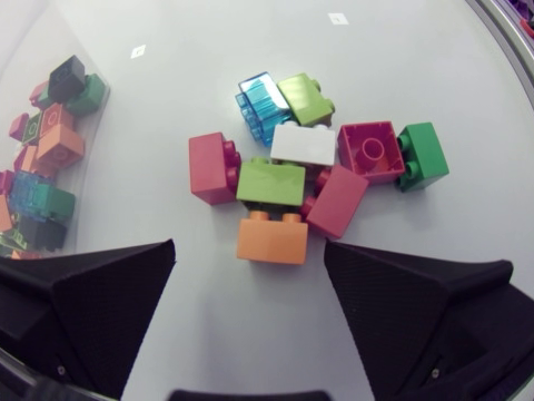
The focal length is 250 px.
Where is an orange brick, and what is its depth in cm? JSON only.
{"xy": [270, 236], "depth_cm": 11.3}
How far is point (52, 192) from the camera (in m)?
0.142
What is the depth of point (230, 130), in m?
0.167
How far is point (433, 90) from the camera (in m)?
0.151
